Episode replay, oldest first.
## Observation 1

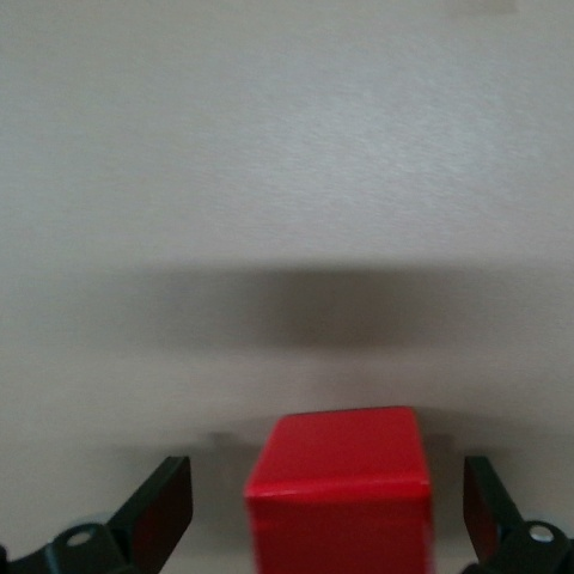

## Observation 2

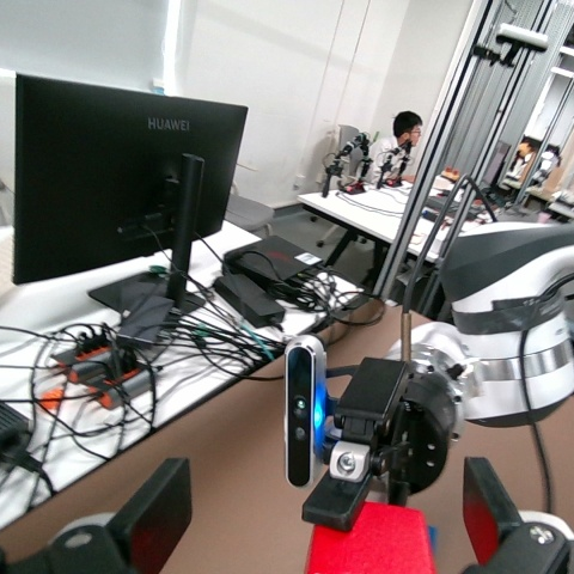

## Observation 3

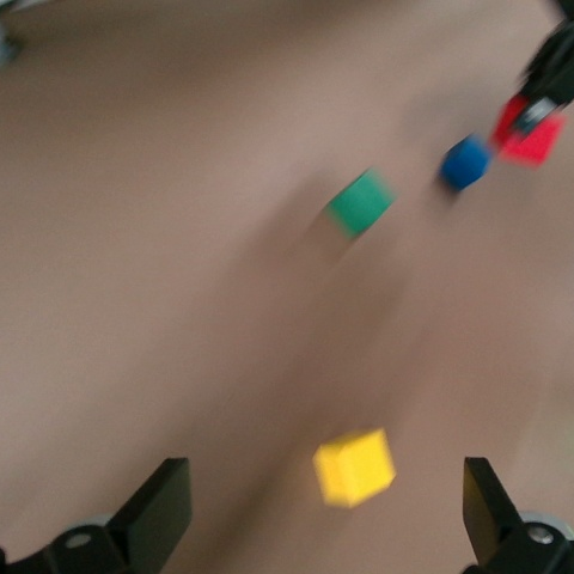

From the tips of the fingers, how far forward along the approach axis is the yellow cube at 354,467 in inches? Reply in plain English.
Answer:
Along the gripper's pointing direction, the yellow cube at 354,467 lies ahead of the fingertips by 9.8 inches.
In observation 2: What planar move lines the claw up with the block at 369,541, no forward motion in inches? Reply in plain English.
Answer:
The end effector points straight at the block at 369,541 after shifting 0.7 inches right and 3.1 inches down.
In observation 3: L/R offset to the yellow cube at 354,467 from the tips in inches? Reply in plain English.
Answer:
The lateral offset of the yellow cube at 354,467 from the gripper fingertips is 0.3 inches right.
